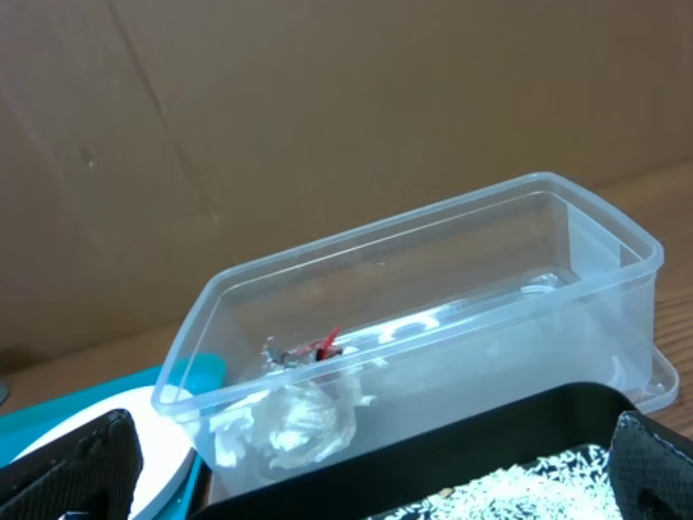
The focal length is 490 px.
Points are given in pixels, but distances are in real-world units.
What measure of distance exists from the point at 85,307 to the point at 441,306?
472 mm

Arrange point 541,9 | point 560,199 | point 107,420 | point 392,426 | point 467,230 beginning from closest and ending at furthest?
1. point 107,420
2. point 392,426
3. point 560,199
4. point 467,230
5. point 541,9

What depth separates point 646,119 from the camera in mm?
584

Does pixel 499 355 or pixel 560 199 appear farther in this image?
pixel 560 199

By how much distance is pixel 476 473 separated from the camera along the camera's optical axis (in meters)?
0.294

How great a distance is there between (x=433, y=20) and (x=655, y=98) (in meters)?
0.291

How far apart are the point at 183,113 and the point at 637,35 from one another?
1.726ft

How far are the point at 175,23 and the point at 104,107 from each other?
123 millimetres

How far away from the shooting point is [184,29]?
525 mm

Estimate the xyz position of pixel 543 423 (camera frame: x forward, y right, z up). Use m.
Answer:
(0.284, 0.116, -0.096)

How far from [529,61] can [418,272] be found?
294 mm

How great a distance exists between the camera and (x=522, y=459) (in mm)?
293

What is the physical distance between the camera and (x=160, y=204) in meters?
0.605

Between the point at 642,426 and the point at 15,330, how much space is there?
2.515 feet

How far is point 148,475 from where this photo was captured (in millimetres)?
395

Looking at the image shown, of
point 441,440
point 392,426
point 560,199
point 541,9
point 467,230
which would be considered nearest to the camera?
point 441,440

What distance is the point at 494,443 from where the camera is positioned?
28.7 centimetres

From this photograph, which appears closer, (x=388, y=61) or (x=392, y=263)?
(x=392, y=263)

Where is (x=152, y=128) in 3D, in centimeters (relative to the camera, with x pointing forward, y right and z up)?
(56.7, -21.8, 14.9)

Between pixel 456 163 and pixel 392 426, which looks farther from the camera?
pixel 456 163

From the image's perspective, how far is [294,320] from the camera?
471 mm

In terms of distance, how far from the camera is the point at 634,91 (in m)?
0.569

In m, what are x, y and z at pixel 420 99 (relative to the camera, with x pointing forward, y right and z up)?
(0.565, 0.086, 0.186)
